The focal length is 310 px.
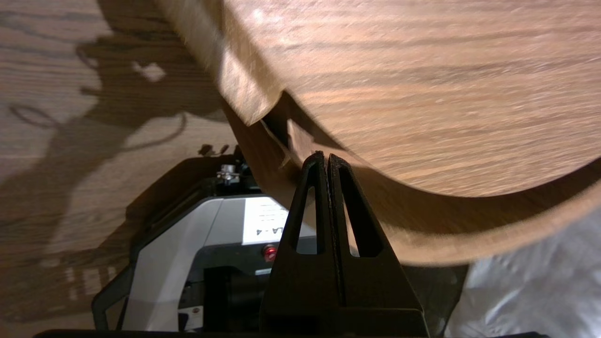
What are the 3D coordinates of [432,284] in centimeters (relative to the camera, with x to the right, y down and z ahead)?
(34.5, 29.5, 80.4)

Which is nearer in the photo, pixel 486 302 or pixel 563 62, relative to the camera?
pixel 563 62

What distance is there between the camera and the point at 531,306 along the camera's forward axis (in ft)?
1.885

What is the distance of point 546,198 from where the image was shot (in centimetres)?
20.6

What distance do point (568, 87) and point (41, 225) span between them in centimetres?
93.2

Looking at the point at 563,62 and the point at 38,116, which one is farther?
the point at 38,116

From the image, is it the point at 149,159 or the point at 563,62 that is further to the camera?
the point at 149,159

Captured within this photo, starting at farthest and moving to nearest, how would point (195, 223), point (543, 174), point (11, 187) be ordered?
point (11, 187) > point (195, 223) > point (543, 174)

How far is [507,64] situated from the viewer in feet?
0.513

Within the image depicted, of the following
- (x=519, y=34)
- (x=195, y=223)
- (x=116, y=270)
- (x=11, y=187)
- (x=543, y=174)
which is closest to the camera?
(x=519, y=34)

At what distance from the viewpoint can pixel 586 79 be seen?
18.5cm

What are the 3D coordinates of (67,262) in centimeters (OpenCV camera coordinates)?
(-58.5, 22.3, 75.1)

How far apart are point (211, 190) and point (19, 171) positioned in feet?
1.518

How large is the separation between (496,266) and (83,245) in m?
0.954

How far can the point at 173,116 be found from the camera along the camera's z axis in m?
0.687

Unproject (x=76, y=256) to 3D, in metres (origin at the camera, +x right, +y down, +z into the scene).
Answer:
(-0.563, 0.207, 0.751)

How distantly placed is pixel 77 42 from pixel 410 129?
2.233 ft

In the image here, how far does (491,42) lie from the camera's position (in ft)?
0.479

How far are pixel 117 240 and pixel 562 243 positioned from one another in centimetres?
94.9

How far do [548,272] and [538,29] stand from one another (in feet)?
1.835

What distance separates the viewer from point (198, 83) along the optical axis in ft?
2.204

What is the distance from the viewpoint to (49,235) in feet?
2.324

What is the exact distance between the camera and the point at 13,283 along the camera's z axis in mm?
728
